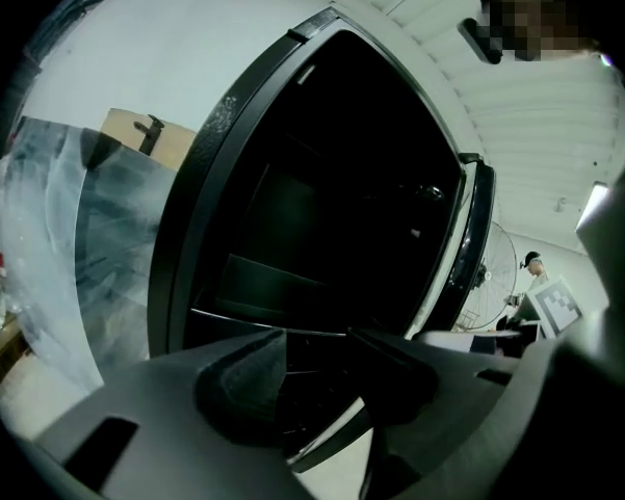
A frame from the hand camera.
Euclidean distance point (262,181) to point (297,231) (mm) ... 161
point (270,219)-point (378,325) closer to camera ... point (378,325)
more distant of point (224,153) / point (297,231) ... point (297,231)
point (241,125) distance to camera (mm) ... 86
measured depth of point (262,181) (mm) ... 367
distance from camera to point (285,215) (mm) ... 411
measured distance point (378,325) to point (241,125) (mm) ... 361
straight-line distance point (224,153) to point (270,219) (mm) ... 316
